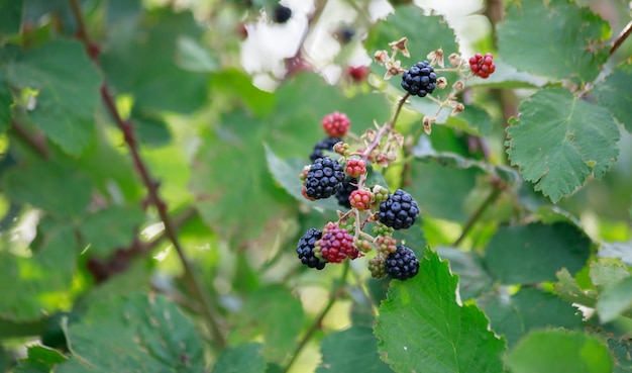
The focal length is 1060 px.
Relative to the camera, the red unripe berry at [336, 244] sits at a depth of 46.3 cm.
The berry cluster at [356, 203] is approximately 5.3 cm in width.
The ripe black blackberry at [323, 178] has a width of 1.6 cm.
